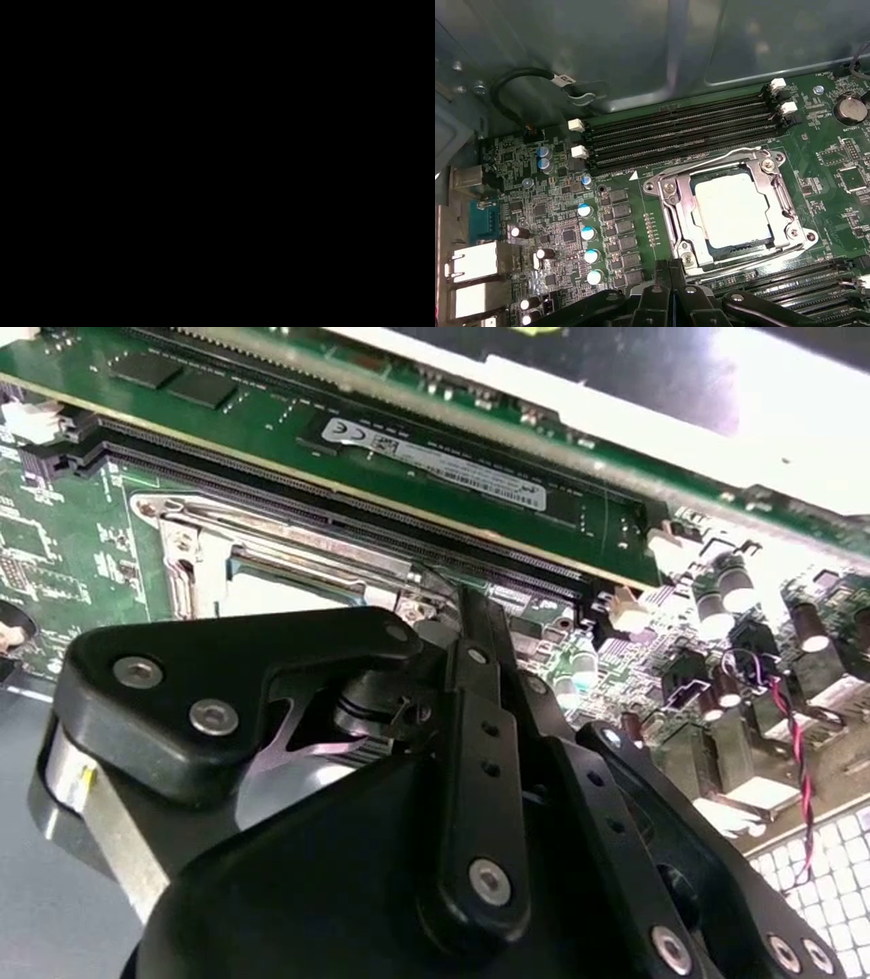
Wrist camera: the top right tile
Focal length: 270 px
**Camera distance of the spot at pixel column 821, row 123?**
20.3 centimeters

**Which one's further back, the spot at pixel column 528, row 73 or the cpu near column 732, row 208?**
the cpu near column 732, row 208

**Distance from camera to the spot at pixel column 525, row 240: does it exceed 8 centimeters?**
yes

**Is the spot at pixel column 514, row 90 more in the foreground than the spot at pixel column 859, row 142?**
yes

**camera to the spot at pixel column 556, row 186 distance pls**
18.9 centimeters

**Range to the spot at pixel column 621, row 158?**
19.2 centimeters

